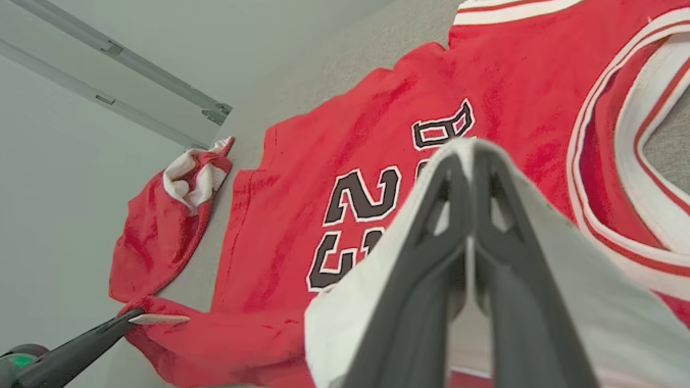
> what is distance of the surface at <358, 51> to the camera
50.7 centimetres
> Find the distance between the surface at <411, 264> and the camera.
7.9 centimetres
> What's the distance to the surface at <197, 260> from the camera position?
57.7 centimetres
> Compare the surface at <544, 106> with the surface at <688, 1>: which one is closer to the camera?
The surface at <688, 1>
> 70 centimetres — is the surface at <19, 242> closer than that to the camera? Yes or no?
No
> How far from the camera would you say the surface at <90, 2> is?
109.1 centimetres
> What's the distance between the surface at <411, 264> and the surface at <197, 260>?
52.6 centimetres
